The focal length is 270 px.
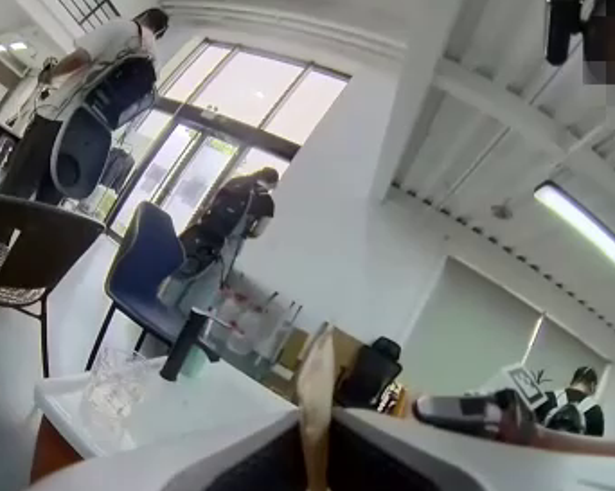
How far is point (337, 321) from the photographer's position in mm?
3068

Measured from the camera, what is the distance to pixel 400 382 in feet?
9.45

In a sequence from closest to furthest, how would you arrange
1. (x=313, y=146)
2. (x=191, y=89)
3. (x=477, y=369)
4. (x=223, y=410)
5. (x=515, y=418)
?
(x=515, y=418) < (x=223, y=410) < (x=477, y=369) < (x=313, y=146) < (x=191, y=89)

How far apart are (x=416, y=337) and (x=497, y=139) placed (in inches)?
89.95

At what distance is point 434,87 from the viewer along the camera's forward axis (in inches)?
66.23

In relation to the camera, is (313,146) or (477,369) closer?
(477,369)

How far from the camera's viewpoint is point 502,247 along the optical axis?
10.112 feet

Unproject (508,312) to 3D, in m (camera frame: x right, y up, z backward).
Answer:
(2.635, -0.807, -2.995)

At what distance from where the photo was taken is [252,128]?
4104 mm

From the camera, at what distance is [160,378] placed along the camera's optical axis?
19.96 inches

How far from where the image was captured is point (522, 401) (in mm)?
232

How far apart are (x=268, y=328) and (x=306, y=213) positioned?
151.3 centimetres

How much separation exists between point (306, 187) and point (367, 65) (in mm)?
2372

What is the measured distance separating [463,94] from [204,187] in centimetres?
358.2

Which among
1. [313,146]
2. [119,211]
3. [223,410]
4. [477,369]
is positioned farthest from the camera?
[119,211]

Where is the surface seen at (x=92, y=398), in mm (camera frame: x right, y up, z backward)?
(-324, -217, -301)

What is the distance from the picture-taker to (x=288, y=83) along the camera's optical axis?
4314mm

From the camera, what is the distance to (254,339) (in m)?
2.60

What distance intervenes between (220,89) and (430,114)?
3.88 meters

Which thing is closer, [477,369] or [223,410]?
[223,410]

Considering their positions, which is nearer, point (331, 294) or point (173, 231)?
point (173, 231)

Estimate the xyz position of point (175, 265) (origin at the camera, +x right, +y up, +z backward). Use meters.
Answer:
(-0.677, -0.090, -1.309)

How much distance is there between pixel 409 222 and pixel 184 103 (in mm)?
4270
